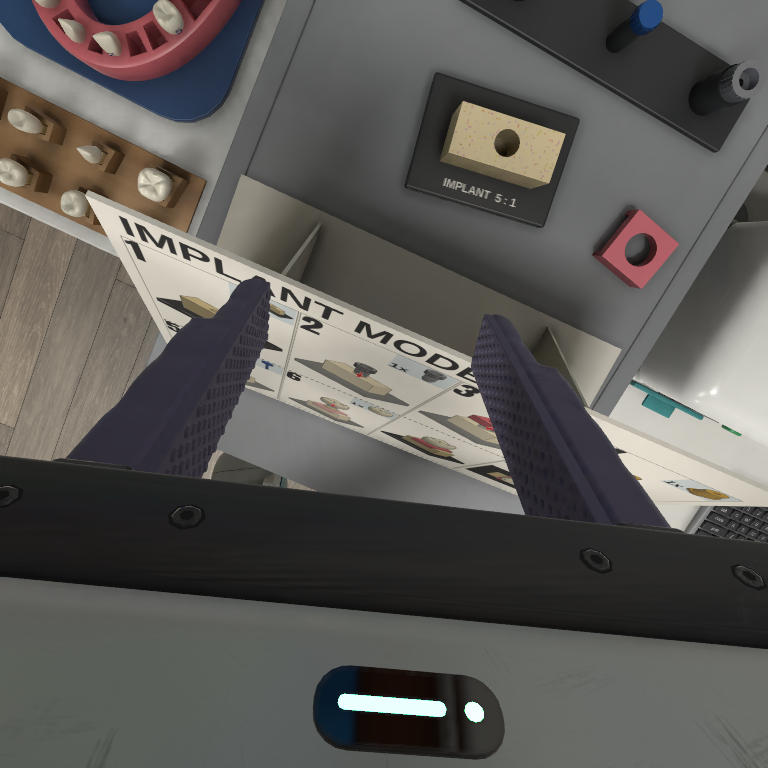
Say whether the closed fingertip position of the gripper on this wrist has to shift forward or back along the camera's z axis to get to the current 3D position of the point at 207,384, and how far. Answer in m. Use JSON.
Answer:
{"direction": "back", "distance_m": 0.083}

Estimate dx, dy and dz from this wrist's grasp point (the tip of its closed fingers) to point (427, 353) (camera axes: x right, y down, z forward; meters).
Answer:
(0.027, 0.007, 0.071)

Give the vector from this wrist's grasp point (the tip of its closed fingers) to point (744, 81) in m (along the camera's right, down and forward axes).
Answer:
(0.306, -0.231, 0.228)

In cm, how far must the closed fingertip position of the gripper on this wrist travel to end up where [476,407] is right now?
14.9

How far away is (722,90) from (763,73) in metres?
0.03

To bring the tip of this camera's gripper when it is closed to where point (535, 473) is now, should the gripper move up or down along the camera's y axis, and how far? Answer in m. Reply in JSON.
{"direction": "down", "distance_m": 0.046}

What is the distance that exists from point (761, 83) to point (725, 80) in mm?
27

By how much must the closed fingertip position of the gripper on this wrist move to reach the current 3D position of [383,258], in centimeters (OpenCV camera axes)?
(0.3, -10.0, 30.2)

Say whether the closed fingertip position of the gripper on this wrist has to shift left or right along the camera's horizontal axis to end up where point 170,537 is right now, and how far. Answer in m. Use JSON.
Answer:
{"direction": "left", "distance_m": 0.024}

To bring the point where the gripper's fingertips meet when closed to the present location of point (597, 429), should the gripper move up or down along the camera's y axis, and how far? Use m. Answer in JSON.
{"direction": "down", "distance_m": 0.035}

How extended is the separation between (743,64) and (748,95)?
24 mm

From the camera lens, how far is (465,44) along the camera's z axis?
0.47 meters

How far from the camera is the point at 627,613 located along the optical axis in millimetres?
68

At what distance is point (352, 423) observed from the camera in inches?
20.54

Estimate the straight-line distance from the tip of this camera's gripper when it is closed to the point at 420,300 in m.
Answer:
0.32

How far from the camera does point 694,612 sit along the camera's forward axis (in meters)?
0.07

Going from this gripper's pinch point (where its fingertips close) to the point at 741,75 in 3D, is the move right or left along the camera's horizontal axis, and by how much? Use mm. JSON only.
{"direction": "right", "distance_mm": 303}

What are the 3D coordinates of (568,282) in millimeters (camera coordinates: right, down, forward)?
(188, -103, 527)

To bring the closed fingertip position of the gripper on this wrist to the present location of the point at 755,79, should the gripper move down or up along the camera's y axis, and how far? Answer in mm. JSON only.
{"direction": "up", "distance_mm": 229}

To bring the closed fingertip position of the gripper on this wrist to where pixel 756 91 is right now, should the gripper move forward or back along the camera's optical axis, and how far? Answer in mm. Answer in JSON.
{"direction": "forward", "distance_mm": 220}
